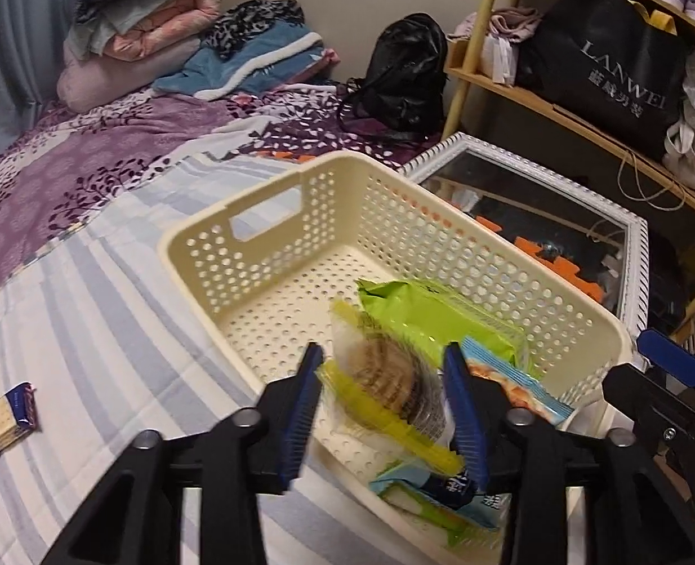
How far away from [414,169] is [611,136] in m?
0.409

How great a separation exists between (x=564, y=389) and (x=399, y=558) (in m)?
0.181

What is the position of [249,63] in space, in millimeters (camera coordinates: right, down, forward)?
(-327, -683, 911)

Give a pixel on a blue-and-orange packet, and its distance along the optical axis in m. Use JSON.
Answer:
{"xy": [520, 387], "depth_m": 0.171}

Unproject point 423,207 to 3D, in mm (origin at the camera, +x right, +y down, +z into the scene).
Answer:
(61, -61, 272)

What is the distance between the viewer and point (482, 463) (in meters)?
0.065

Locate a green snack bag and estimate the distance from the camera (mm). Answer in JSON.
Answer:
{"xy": [435, 314], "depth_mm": 226}

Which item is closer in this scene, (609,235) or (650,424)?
(650,424)

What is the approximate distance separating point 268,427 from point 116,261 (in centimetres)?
39.2

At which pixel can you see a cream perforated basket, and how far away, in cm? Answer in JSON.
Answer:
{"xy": [294, 257], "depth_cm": 32.8}

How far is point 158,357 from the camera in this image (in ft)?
0.887

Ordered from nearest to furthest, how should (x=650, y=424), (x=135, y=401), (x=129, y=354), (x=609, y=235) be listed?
1. (x=650, y=424)
2. (x=135, y=401)
3. (x=129, y=354)
4. (x=609, y=235)

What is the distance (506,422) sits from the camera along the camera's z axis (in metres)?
0.072

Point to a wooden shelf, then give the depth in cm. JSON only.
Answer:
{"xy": [597, 138], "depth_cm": 46.7}

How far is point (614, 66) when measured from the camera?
381 millimetres

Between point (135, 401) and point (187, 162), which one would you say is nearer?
point (135, 401)

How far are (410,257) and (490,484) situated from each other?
25.8 cm

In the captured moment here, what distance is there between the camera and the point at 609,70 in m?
0.393

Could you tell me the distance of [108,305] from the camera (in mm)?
310

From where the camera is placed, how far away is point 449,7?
2.335ft

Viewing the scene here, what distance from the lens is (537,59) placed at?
1.668 feet
